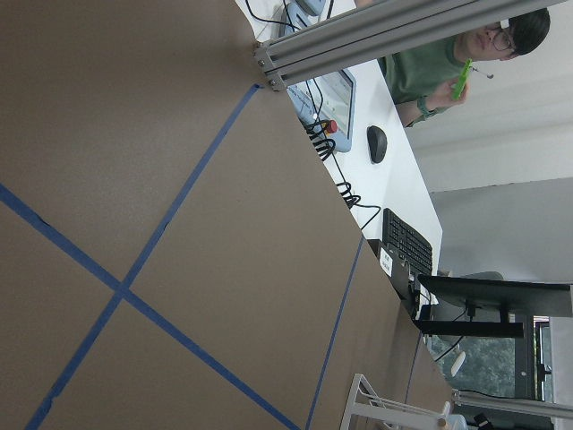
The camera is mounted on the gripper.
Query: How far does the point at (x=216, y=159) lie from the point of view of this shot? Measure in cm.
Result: Around 51.5 cm.
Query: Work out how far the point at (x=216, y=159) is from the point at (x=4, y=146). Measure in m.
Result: Around 0.235 m.
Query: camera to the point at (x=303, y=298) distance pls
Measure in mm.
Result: Around 652 mm.
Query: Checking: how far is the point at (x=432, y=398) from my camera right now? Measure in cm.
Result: Around 115.1 cm.
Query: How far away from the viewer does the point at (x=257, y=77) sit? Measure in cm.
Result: Around 59.7 cm.
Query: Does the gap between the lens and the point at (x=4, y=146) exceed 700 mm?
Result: No.
